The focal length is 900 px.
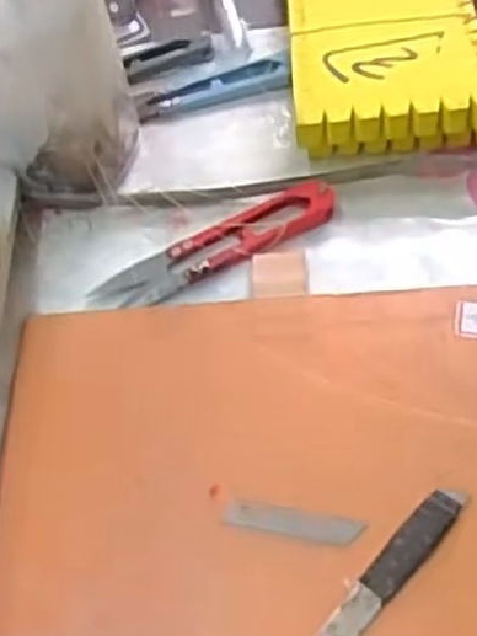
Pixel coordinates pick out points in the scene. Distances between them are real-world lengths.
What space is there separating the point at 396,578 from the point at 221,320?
112 millimetres

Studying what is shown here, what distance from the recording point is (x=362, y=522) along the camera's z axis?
0.874 ft

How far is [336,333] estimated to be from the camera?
31.7 cm

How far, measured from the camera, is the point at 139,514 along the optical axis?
27.2cm

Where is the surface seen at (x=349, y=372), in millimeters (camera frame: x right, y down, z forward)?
(37, 18, 305)

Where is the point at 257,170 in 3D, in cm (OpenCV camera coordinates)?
(0.7, -6.2, 38.0)

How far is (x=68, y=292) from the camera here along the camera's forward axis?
13.50 inches

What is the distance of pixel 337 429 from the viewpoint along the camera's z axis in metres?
0.289

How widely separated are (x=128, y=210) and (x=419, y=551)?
186 mm

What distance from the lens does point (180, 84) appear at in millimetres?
429

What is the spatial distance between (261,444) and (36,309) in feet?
0.358

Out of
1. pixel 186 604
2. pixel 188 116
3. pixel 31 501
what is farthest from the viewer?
pixel 188 116

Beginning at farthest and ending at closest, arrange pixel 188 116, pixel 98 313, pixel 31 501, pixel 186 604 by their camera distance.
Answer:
pixel 188 116
pixel 98 313
pixel 31 501
pixel 186 604

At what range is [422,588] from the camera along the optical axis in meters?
0.250

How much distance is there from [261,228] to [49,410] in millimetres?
109

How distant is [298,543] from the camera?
264 mm

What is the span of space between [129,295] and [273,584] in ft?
0.424

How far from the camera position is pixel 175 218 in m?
0.366

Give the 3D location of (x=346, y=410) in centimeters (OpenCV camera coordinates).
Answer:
(3.4, 3.0, 29.3)

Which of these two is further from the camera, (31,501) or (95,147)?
(95,147)

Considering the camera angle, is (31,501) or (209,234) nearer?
(31,501)

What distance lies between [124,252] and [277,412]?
103mm
